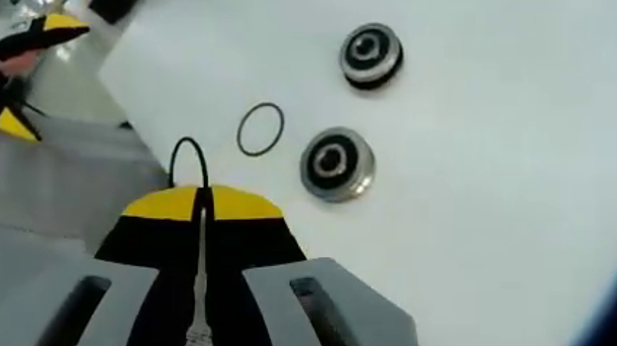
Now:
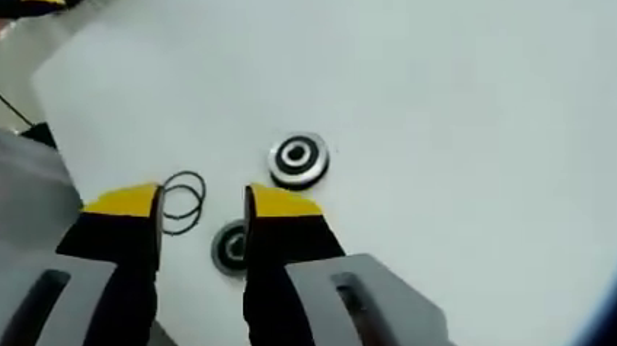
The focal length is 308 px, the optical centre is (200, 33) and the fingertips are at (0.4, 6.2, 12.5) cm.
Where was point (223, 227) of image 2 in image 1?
[310, 142]
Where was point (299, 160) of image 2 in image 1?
[370, 53]
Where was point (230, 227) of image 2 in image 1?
[318, 139]
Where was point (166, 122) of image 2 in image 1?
[233, 66]
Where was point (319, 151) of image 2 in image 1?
[389, 40]
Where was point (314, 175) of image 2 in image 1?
[390, 66]
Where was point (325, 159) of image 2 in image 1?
[397, 46]
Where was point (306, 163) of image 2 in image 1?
[378, 55]
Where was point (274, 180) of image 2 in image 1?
[349, 81]
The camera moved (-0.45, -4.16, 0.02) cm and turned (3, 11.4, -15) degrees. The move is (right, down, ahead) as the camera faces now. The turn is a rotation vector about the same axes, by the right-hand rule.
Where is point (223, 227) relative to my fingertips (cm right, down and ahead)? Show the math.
In image 1: (310, 142)
Lens distortion: too large to triangulate
Depth by eye ≈ 17.2 cm
Right of the camera ≈ 1.5 cm
Down from the camera ≈ 12.6 cm
From the fingertips = (right, down, depth) - fingertips = (1.5, 12.6, 17.2) - (0.4, 6.2, 12.5) = (1.1, 6.4, 4.7) cm
Would closing now pinch that exact spot? no
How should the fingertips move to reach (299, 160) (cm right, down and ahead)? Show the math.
In image 1: (370, 53)
Lens distortion: too large to triangulate
Depth by eye ≈ 18.6 cm
Right of the camera ≈ 6.6 cm
Down from the camera ≈ 8.5 cm
From the fingertips = (right, down, depth) - fingertips = (6.6, 8.5, 18.6) - (0.4, 6.2, 12.5) = (6.2, 2.3, 6.1) cm
Would closing now pinch that exact spot? no
